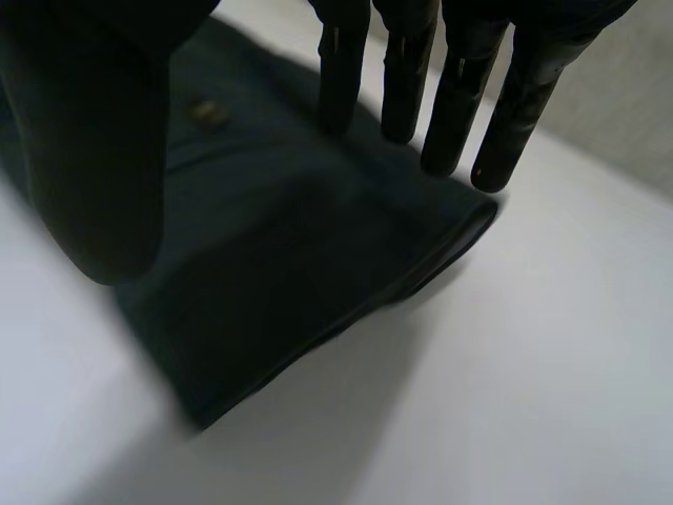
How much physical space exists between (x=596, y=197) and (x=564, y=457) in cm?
37.5

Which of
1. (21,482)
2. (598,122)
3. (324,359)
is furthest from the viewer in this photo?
(598,122)

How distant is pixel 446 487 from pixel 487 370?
0.070 m

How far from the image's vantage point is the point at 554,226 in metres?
0.372

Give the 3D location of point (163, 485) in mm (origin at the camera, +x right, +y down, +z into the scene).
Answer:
(-55, 77, 133)

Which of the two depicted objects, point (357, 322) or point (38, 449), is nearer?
point (38, 449)

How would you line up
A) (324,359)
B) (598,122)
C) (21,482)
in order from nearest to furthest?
(21,482)
(324,359)
(598,122)

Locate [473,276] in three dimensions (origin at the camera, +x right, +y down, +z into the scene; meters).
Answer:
(0.092, 0.018, 0.272)

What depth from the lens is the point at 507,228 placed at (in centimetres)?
33.7

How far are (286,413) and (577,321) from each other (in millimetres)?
213

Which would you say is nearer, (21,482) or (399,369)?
(21,482)

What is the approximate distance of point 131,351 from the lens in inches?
6.40

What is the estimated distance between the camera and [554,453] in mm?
192

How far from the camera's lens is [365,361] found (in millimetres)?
192

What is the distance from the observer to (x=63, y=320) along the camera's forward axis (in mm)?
163

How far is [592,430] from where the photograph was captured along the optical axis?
0.685ft

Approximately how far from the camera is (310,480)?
148mm

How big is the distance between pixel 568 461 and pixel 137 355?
198 millimetres

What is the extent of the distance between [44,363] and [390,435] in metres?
0.135

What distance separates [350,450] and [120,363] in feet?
0.312

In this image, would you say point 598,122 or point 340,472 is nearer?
point 340,472

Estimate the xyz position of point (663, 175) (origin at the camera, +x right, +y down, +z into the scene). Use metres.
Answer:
(0.484, -0.108, 0.602)

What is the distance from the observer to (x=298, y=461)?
0.499 ft
